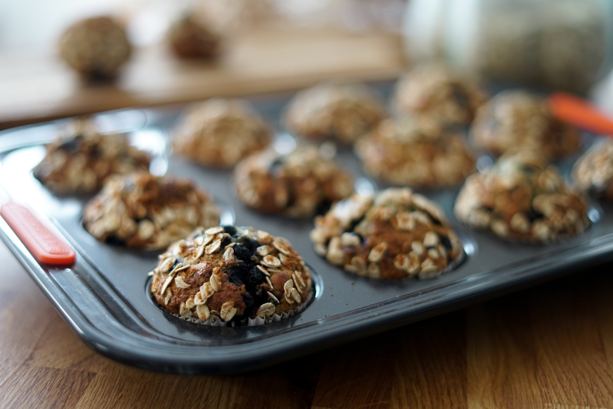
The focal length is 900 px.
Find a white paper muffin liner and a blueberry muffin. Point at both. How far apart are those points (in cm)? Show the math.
White paper muffin liner: pixel (249, 320), depth ≈ 38.2 cm
Blueberry muffin: pixel (231, 277), depth ≈ 38.7 cm
Offset in the image plane ≈ 1.9 cm
Depth offset = 38.7 - 38.2 = 0.5 cm
Straight-line distance = sqrt(offset in the image plane^2 + depth offset^2) = sqrt(1.9^2 + 0.5^2) = 2.0 cm
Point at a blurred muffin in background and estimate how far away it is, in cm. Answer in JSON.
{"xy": [387, 235], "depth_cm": 43.5}
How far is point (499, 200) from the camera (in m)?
0.481
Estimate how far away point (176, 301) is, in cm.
38.7
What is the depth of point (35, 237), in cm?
41.4
